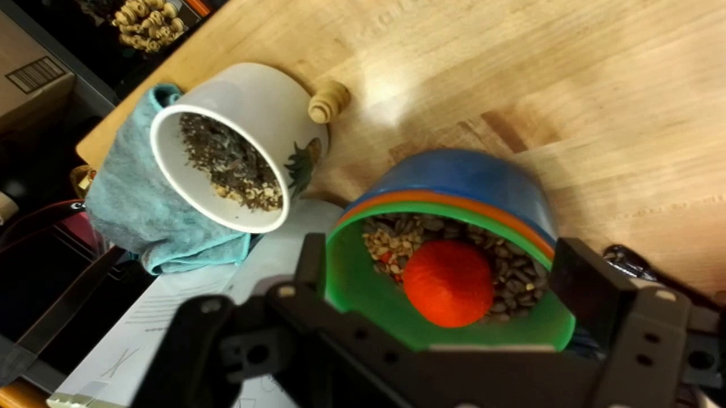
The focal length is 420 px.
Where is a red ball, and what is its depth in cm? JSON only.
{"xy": [448, 283], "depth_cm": 20.0}
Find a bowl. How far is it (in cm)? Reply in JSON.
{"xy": [363, 300], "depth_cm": 23.4}
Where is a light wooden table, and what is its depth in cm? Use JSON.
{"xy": [624, 124], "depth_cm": 17.3}
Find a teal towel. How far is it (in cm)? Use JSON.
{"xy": [147, 186], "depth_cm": 32.0}
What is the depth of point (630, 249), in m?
0.21
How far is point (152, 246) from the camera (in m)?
0.38
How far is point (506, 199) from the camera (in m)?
0.17
